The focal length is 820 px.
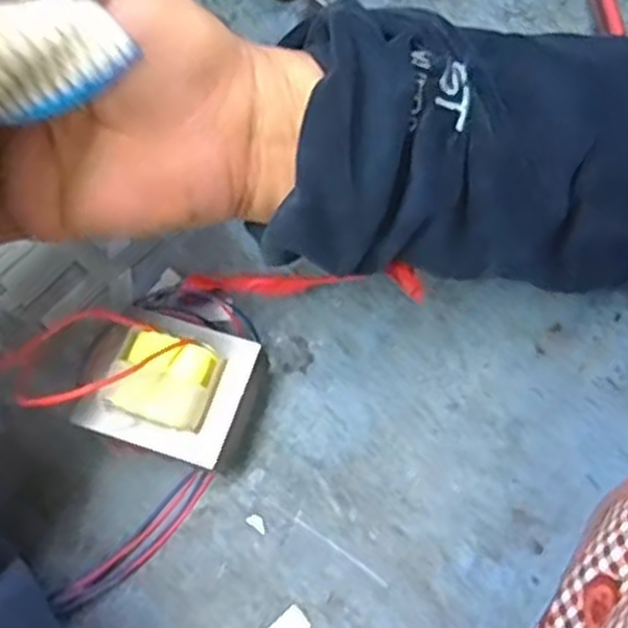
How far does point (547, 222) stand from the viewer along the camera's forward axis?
1.029 feet

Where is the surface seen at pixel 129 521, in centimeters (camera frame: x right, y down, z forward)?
(-8.2, 9.2, 40.7)

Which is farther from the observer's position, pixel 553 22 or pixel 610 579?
pixel 553 22

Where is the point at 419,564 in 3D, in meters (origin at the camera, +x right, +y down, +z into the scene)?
(0.049, 0.110, 0.386)

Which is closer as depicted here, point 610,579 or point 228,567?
point 610,579

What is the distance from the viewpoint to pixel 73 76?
231 mm

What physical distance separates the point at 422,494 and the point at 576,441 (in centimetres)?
7.7

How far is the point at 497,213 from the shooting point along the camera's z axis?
31.3 cm

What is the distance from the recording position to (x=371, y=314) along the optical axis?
419 mm

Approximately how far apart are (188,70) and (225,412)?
0.159 metres

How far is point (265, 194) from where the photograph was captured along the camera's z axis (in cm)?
31.3

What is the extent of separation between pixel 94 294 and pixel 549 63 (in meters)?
0.257

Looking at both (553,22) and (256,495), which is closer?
(256,495)

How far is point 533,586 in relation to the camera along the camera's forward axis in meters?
0.378

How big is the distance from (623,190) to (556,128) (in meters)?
0.038

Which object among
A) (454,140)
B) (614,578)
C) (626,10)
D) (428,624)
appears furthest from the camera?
(626,10)

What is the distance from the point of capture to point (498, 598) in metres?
0.378

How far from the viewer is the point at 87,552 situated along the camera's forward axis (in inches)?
15.94

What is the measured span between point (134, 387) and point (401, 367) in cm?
12.8

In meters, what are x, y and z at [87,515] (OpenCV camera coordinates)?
(-0.102, 0.090, 0.413)

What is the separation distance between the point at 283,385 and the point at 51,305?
128 mm

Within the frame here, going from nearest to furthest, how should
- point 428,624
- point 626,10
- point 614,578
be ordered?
point 614,578, point 428,624, point 626,10

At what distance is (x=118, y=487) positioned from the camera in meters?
0.415
